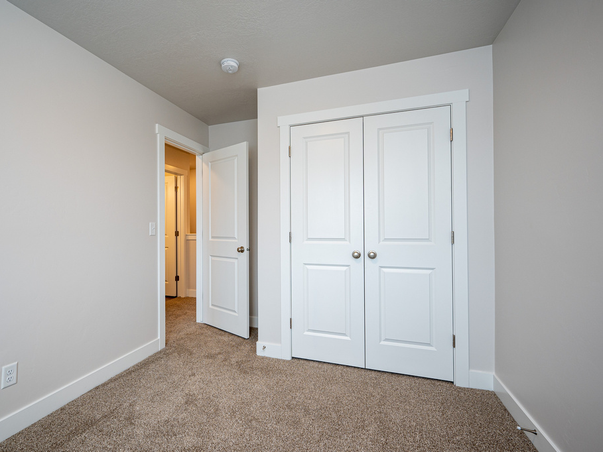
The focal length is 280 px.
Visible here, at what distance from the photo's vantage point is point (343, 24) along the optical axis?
179cm

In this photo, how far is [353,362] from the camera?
2.29m

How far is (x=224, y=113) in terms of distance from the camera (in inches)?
127

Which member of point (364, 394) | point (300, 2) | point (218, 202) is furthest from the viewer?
point (218, 202)

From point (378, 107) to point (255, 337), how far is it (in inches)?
97.5

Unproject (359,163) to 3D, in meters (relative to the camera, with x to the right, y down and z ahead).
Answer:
(0.46, -0.51, 2.28)

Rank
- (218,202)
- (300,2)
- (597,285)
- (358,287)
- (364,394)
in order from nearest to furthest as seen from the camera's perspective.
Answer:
(597,285), (300,2), (364,394), (358,287), (218,202)

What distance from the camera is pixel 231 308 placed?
9.91 ft

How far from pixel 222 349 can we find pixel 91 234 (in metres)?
1.48

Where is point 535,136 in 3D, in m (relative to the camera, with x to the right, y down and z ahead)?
(1.23, -0.47, 1.51)

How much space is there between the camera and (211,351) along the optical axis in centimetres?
257

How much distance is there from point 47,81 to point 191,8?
104 cm

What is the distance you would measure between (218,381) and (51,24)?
2.63 meters

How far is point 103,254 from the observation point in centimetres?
214

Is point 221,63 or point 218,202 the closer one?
point 221,63

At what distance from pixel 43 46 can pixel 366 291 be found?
2.76m

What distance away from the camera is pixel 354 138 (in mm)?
2293

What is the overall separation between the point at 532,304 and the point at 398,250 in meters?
0.85

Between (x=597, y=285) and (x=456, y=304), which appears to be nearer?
(x=597, y=285)

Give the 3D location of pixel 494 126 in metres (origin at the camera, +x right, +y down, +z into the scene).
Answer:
(1.34, -0.69, 1.99)

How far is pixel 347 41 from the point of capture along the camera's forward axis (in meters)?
1.96

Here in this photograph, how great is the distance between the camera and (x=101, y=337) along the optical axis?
2.09 m

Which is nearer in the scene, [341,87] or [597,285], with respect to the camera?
[597,285]
